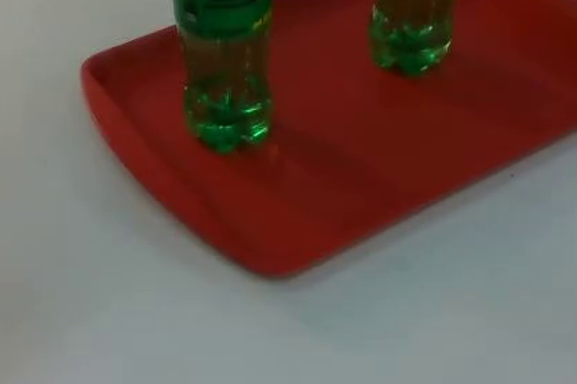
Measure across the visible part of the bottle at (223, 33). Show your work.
True size ~ 5.5 cm
Opposite edges: (179, 33), (269, 33)
Size in the image = 269 - 179 = 90 px
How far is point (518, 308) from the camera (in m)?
0.49
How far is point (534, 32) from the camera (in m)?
0.67
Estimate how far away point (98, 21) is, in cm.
69.0
